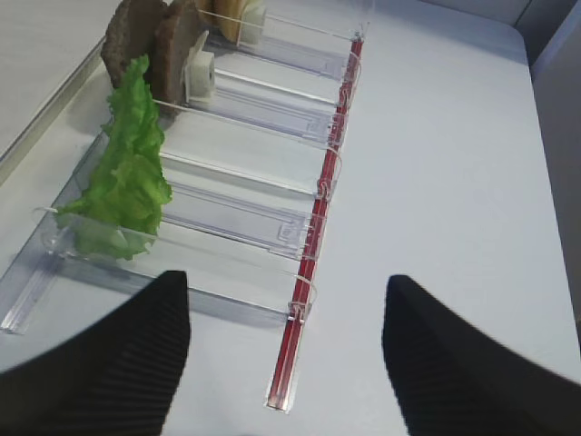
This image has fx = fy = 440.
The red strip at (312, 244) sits 13.1 inches from the camera.
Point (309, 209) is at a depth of 13.9 inches.
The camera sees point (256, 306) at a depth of 11.8 inches.
